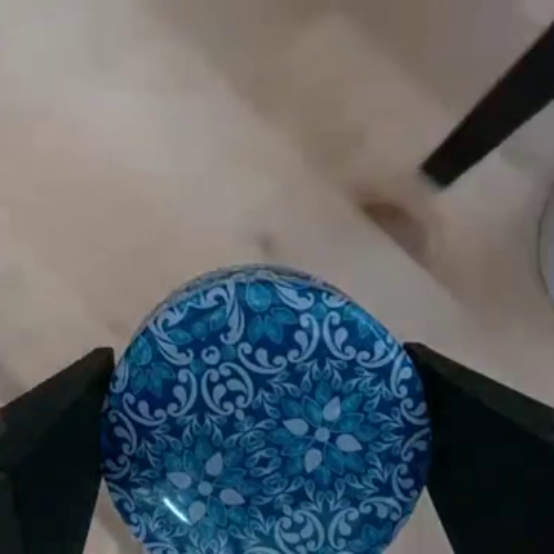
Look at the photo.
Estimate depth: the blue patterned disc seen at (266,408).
8 centimeters

